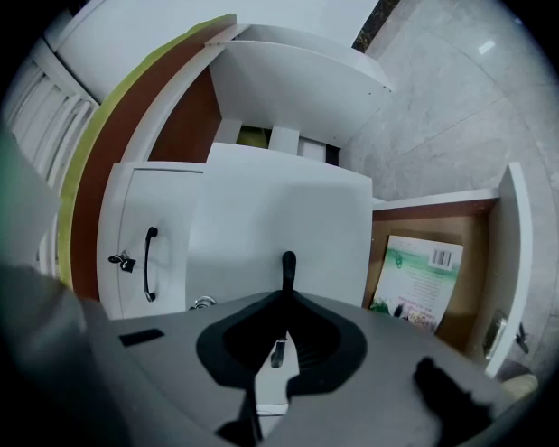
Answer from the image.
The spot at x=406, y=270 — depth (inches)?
7.6
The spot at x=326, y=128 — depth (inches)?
24.2
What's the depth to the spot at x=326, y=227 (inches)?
4.5
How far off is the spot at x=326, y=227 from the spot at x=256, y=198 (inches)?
2.6
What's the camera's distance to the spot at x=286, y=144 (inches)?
25.8
